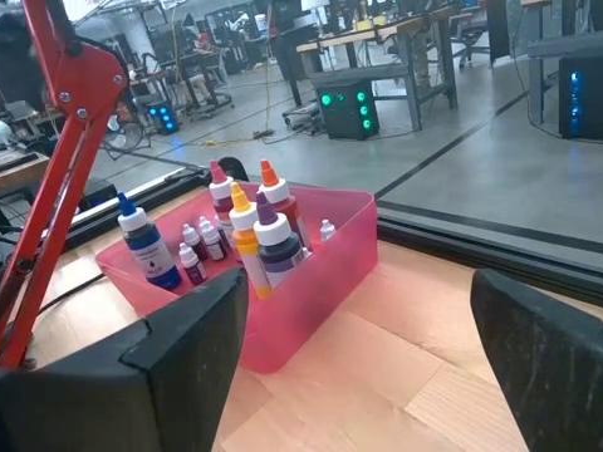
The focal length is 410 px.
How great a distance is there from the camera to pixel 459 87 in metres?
3.59

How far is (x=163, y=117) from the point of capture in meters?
3.92

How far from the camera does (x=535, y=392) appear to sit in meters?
0.08

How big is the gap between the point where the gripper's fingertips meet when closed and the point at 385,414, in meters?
0.18

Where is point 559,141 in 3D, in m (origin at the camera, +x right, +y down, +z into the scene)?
(1.492, -0.490, 2.245)

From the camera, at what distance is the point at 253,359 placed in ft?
1.03

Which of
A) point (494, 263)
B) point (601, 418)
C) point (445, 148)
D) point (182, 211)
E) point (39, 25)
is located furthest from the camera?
point (445, 148)

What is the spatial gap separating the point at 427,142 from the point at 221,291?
2724 millimetres

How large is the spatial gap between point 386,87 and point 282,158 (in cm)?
111.9

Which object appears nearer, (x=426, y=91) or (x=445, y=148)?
(x=445, y=148)

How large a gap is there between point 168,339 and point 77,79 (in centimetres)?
24.5

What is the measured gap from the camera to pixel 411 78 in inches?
106.47

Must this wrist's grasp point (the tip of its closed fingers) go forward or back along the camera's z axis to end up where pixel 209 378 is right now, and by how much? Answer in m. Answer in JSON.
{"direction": "back", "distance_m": 0.029}

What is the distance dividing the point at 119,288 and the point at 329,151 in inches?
105.73

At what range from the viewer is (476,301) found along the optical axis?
0.335 ft

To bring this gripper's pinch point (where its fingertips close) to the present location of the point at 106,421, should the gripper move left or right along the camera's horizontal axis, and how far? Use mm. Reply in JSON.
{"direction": "left", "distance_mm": 40}

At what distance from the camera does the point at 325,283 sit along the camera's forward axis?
33.6 centimetres

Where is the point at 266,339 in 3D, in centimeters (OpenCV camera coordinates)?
(-2.5, 8.2, 29.6)

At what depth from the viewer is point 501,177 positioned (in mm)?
2051

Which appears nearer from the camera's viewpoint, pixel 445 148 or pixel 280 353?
pixel 280 353

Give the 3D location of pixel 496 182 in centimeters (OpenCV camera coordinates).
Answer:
(100.6, -22.3, 202.8)

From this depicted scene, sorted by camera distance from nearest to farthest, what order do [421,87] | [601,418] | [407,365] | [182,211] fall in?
[601,418] → [407,365] → [182,211] → [421,87]

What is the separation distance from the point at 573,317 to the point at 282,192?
0.29 m

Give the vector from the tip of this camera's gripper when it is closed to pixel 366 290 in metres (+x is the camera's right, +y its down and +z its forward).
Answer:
(0.043, 0.041, 0.264)

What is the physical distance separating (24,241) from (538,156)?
7.957ft

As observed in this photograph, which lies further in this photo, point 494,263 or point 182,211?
point 182,211

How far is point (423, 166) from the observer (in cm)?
243.7
